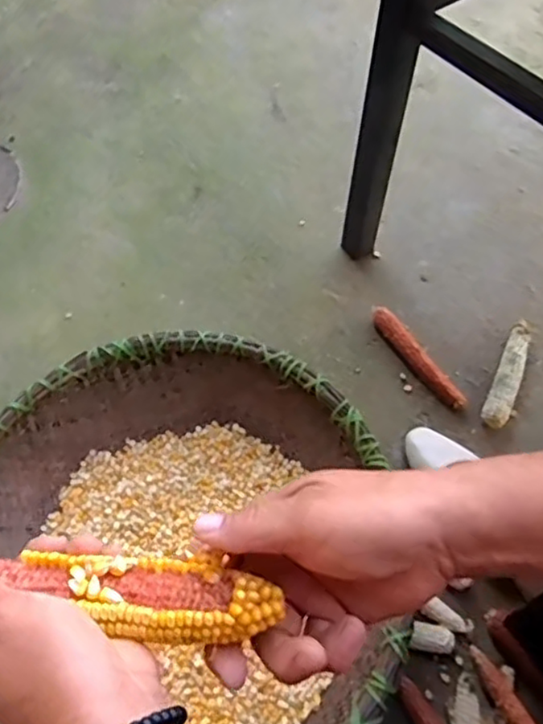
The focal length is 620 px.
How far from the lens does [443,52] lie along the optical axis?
0.645 meters

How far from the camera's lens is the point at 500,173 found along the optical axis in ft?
3.658

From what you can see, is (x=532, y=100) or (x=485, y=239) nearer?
(x=532, y=100)

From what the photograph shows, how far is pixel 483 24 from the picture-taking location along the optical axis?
1303mm

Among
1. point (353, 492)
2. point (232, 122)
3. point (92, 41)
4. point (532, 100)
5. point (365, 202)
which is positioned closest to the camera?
point (353, 492)

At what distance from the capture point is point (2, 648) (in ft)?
0.848

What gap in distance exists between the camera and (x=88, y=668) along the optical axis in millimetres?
254

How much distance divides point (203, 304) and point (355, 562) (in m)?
0.720

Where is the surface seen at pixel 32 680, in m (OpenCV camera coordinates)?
(-0.094, 0.124, 0.250)

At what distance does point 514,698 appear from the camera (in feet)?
2.325

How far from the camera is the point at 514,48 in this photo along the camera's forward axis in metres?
1.311

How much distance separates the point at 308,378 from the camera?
2.523 ft

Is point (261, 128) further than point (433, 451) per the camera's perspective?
Yes

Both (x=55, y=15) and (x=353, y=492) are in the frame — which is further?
(x=55, y=15)

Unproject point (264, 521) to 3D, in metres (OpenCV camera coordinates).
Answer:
(-0.004, 0.069, 0.278)

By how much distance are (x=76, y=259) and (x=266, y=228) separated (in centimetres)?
32.3

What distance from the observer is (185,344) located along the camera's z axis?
0.789m

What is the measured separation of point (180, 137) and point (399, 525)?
1.043m

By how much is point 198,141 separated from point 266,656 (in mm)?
1049

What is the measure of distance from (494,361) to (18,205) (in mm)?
827

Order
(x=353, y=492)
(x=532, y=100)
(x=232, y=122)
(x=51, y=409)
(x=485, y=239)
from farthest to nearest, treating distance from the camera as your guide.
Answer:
1. (x=232, y=122)
2. (x=485, y=239)
3. (x=51, y=409)
4. (x=532, y=100)
5. (x=353, y=492)

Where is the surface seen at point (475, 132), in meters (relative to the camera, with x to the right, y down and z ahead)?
(0.374, -0.424, 1.139)

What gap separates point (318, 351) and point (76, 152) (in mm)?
624
